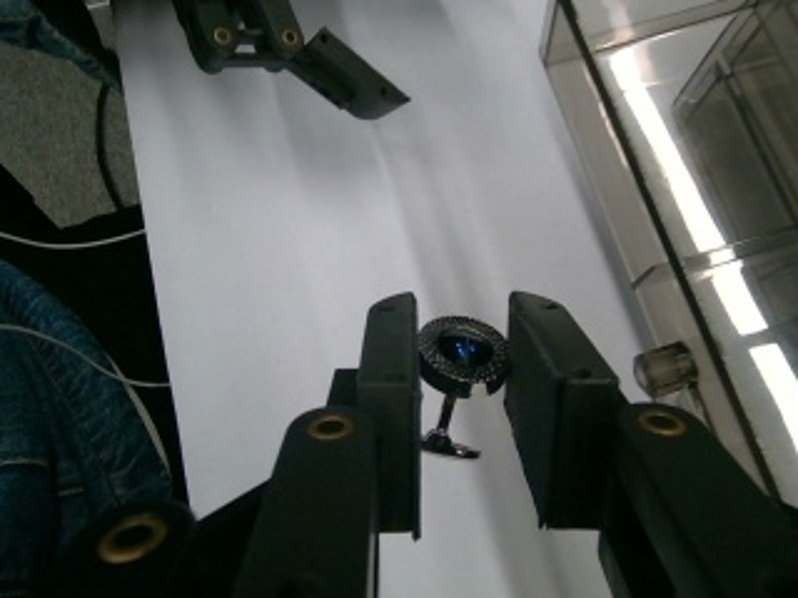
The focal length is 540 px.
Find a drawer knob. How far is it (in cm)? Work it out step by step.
Pixel: (664, 370)
Endpoints: (636, 379), (695, 361)
Span in the image = √((695 − 636)² + (379 − 361)²) = 62 px
Physical span ≈ 1.3 cm
Depth = focal length × physical span ÷ span in the image = 540 × 1.3 ÷ 62 = 11.3 cm
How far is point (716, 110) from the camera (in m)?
0.205
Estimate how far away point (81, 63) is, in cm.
24.5
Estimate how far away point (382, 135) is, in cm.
23.4
